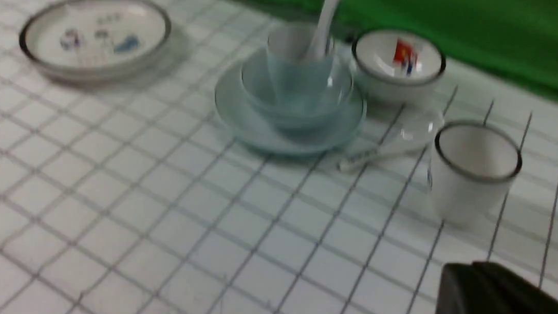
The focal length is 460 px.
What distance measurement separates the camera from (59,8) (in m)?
0.673

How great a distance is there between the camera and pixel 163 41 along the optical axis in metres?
0.632

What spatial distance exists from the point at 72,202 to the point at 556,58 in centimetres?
60.3

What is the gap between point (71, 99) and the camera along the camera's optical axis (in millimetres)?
577

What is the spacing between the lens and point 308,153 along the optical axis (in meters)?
0.523

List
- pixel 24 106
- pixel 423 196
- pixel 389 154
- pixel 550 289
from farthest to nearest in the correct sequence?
pixel 24 106, pixel 389 154, pixel 423 196, pixel 550 289

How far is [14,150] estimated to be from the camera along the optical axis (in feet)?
1.686

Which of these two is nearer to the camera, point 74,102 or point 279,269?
point 279,269

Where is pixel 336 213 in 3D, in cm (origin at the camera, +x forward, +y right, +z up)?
(46.5, 5.8, -5.7)

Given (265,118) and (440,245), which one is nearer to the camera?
(440,245)

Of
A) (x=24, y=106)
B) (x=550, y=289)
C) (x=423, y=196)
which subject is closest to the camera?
(x=550, y=289)

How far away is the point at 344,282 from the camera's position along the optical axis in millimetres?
409

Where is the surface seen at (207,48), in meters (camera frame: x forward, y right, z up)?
(0.665, -0.099, 0.152)

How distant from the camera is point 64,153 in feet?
1.685

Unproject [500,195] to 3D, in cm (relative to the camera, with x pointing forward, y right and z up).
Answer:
(40.9, 19.8, -3.4)

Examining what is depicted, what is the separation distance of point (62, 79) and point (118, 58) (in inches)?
2.86

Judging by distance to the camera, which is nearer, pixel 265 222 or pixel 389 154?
pixel 265 222

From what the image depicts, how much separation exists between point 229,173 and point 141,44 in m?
0.261

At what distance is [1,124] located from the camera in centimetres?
54.1

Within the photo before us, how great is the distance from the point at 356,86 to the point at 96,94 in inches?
12.47

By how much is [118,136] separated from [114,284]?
190 mm

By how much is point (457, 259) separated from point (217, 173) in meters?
0.256

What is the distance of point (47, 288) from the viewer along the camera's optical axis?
1.308ft
